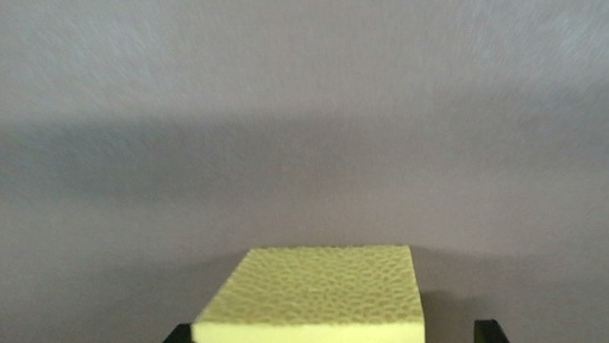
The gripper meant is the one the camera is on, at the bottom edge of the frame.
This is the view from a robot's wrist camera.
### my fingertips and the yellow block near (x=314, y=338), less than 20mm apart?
No.

